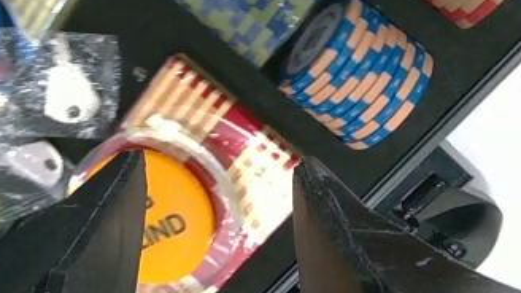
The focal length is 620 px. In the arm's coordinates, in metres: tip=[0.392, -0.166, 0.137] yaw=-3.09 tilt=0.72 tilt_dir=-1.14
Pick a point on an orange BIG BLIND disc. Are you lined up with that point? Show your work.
Orange BIG BLIND disc: pixel (180, 210)
Where the gripper would land if it went straight down: (278, 111)
Error right in the image ≈ -0.029 m
Error up in the image ≈ -0.031 m
Image right, in the arm's axes = (cos(yaw), sin(yaw)) = (cos(-3.09), sin(-3.09)) = (-0.999, -0.052)
Image up, in the arm's axes = (-sin(yaw), cos(yaw)) = (0.052, -0.999)
Move = error right × image right + error up × image up = -0.029 × (-0.999, -0.052) + (-0.031) × (0.052, -0.999) = (0.027, 0.032) m
Target = tip + move = (0.392, -0.166) + (0.027, 0.032) = (0.419, -0.134) m
Distance to move = √(0.027² + 0.032²) = 0.042 m
Lined up (within 0.02 m)? 0.042 ≥ 0.02, so no
